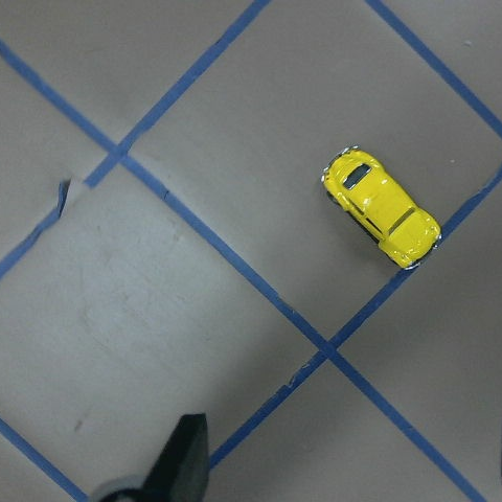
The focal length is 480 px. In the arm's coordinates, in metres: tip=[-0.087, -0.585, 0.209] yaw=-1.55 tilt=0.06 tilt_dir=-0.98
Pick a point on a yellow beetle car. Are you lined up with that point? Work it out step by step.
Yellow beetle car: at (358, 183)
Spot straight below the gripper: (318, 302)
Gap right in the picture ≈ 0.030 m
Gap up in the picture ≈ 0.091 m
Picture right, in the arm's axes = (cos(yaw), sin(yaw)) = (cos(-1.55), sin(-1.55)) = (0.021, -1.000)
Picture up, in the arm's axes = (-sin(yaw), cos(yaw)) = (1.000, 0.021)
Move = gap right * picture right + gap up * picture up = 0.030 * (0.021, -1.000) + 0.091 * (1.000, 0.021) = (0.092, -0.028) m
Goal = tip + move = (-0.087, -0.585) + (0.092, -0.028) = (0.005, -0.613) m
Length of the move = sqrt(0.092^2 + (-0.028)^2) = 0.096 m
Lined up (within 0.02 m)? 0.096 >= 0.02, so no
